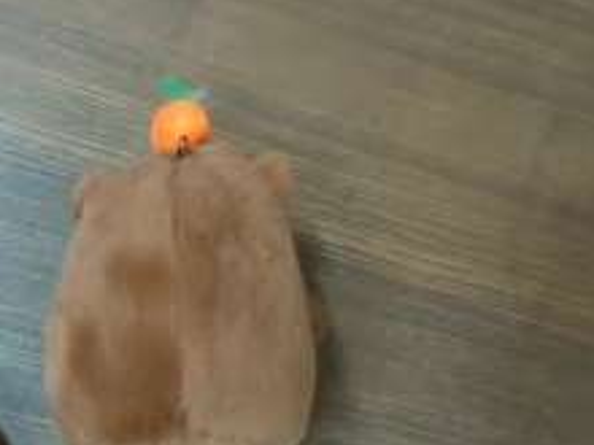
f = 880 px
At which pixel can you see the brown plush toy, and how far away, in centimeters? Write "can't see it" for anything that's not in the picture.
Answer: column 184, row 316, 25.8cm
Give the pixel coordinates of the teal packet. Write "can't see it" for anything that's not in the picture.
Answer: can't see it
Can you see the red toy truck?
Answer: No
